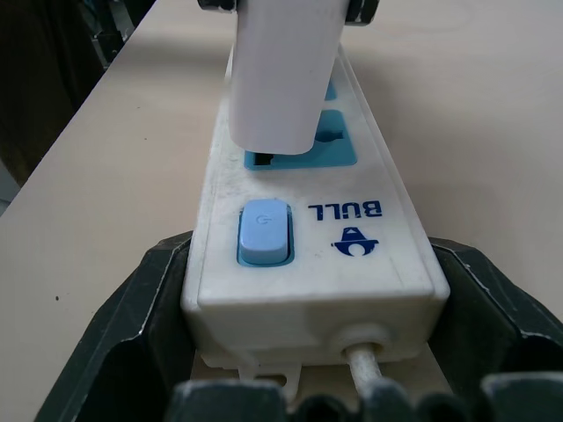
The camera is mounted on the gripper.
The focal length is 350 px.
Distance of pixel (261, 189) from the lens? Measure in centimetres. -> 9.0
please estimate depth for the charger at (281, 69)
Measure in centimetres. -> 7.9
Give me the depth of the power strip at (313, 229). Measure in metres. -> 0.079
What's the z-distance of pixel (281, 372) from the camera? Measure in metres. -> 0.086
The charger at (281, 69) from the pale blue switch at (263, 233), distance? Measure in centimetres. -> 3.7
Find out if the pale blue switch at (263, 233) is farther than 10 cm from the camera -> Nope.
